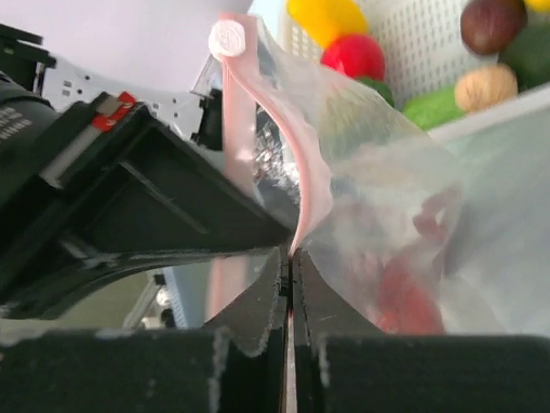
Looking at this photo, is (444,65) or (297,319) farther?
(444,65)

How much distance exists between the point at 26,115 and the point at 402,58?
17.08 inches

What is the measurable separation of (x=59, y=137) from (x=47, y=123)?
23mm

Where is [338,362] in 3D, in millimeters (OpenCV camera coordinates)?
(5, 12, 33)

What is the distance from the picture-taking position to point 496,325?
0.385 metres

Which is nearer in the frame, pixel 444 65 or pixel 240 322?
pixel 240 322

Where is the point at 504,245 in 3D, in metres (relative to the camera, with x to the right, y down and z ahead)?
(0.221, 0.038, 0.393)

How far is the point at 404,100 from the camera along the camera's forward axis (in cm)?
49.5

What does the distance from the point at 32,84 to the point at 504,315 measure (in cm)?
54.1

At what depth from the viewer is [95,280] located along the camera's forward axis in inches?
7.45

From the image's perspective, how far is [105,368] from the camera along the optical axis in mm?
33

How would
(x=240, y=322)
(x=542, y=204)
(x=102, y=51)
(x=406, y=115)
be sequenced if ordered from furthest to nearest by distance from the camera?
(x=102, y=51), (x=406, y=115), (x=542, y=204), (x=240, y=322)

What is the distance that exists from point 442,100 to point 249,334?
39.0cm

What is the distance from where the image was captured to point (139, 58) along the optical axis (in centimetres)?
87.2

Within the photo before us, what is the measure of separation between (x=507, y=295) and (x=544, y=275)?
0.039m

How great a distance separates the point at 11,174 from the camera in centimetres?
16.6

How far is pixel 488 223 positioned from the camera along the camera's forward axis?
1.337ft

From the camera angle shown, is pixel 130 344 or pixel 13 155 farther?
pixel 13 155

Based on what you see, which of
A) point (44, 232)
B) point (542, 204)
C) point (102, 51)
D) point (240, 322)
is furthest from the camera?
point (102, 51)

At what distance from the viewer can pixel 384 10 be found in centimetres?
51.8

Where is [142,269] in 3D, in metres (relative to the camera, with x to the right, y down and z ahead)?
(-0.062, 0.029, 0.198)

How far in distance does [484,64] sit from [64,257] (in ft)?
1.393

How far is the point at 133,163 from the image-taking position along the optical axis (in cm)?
18.9
